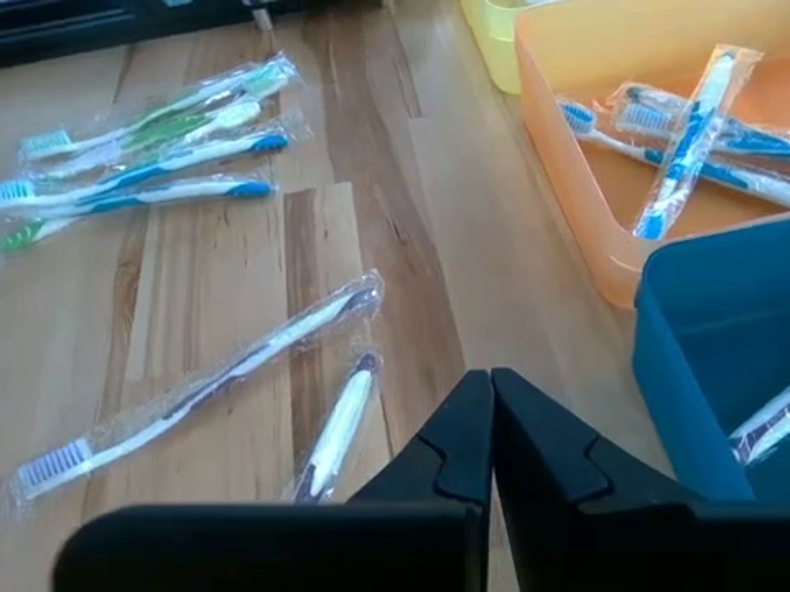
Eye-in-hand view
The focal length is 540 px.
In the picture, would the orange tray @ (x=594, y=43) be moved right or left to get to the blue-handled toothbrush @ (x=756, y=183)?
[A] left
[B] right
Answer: [B] right
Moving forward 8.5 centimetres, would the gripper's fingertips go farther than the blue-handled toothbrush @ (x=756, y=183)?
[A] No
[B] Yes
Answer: [A] No
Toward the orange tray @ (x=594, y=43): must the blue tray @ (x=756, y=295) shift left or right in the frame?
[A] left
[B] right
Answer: [A] left
